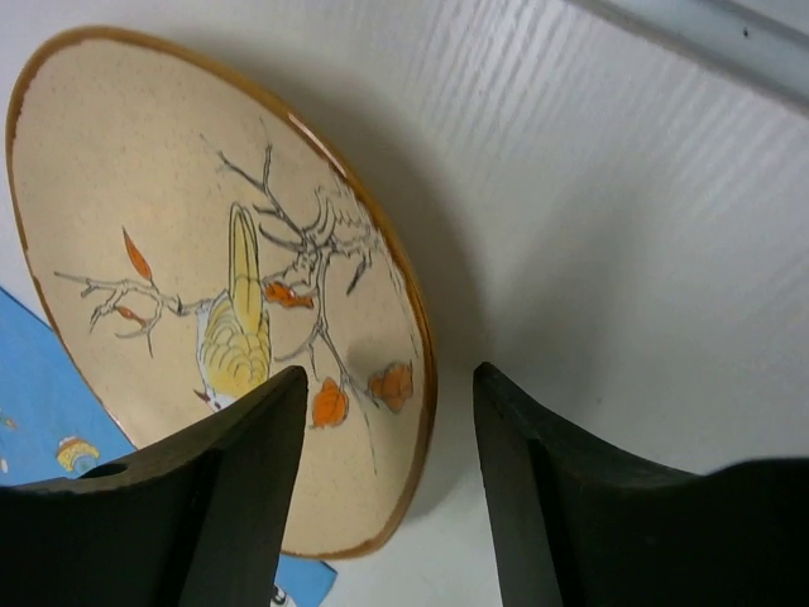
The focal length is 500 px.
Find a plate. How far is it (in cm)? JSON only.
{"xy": [215, 277], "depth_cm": 17.7}
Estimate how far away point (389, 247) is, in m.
0.127
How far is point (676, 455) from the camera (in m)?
0.138
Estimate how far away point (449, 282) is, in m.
0.151
